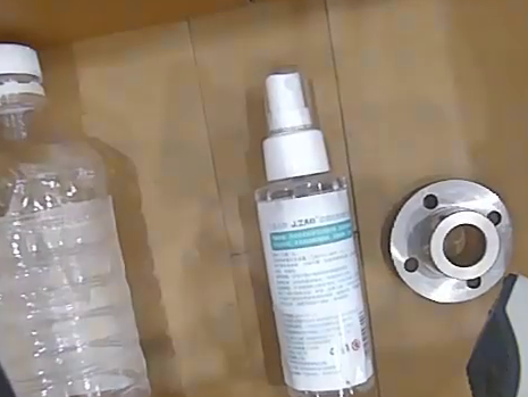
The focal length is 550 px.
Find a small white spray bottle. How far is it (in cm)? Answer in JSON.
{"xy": [309, 264], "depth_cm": 22.2}
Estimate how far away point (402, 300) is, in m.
0.258
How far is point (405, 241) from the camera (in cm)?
24.9
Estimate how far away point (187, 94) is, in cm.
25.1
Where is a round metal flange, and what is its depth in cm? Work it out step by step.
Position in the image: (449, 241)
Edge pixels: (384, 241), (512, 241)
Size in pixels = 512 - 384 = 128 px
Actual size ~ 5.8 cm
Distance from the camera = focal length * actual size / size in pixels = 550 * 5.8 / 128 = 24.9 cm
